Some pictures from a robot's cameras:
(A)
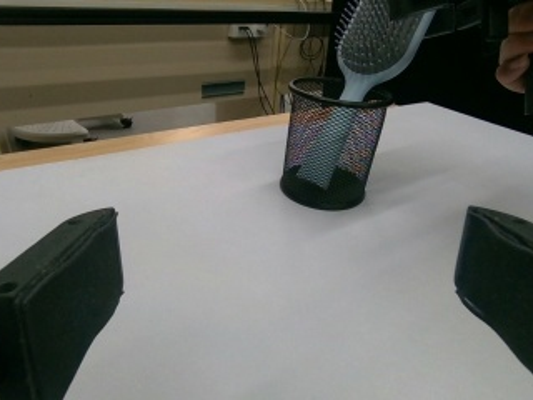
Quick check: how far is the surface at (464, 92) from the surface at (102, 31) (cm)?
114.9 cm
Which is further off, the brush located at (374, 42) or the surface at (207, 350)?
the brush located at (374, 42)
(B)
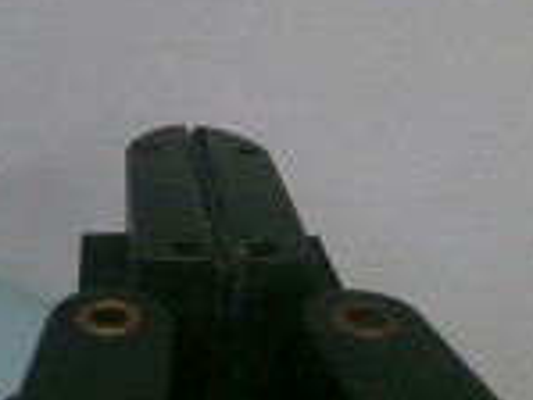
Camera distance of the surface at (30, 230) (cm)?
12.1 cm
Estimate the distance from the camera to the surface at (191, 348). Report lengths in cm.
7.8 cm
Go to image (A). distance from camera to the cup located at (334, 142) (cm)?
29.9 cm
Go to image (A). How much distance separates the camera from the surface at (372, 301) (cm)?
23.6 cm
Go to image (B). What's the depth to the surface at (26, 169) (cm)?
12.5 cm
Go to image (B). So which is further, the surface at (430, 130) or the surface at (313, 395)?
the surface at (430, 130)
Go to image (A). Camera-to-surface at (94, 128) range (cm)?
196.2 cm
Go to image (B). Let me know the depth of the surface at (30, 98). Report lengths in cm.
13.0 cm
